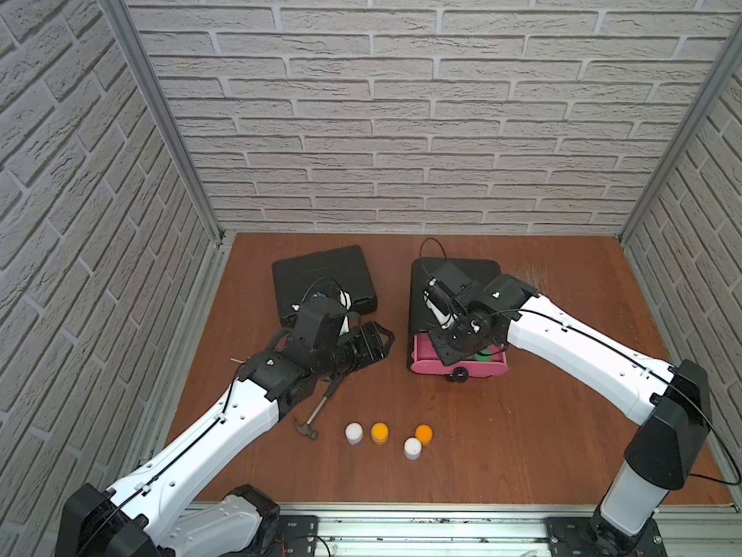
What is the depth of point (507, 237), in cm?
123.7
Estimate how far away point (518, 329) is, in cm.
53.2
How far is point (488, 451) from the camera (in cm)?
85.7
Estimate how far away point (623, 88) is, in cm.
93.9
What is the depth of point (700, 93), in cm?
92.9
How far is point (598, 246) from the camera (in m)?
1.223
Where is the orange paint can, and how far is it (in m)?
(423, 432), 0.844 m
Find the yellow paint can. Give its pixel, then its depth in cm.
(379, 434), 85.2 cm
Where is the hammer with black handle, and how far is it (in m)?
(307, 429), 0.872 m
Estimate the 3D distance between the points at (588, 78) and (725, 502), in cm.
87.9
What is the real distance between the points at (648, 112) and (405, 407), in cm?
86.1
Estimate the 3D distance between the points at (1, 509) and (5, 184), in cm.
45.1
